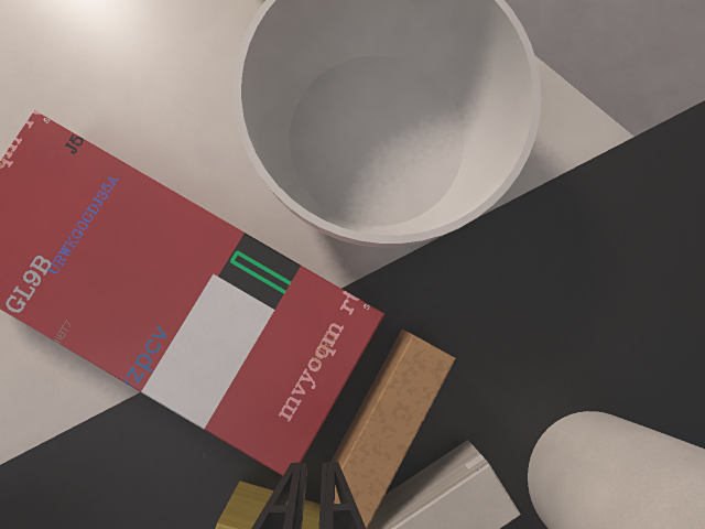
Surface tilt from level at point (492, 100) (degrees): 75
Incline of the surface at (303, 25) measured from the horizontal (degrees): 80
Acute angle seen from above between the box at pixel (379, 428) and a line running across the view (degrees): 61
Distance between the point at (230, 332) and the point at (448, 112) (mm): 157
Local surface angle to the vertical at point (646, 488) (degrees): 2
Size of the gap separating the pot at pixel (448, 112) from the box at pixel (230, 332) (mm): 18
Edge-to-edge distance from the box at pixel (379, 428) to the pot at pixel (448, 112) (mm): 40
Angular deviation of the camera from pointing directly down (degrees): 5
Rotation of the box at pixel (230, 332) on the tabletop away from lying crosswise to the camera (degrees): 30
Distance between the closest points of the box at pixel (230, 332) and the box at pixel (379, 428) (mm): 15
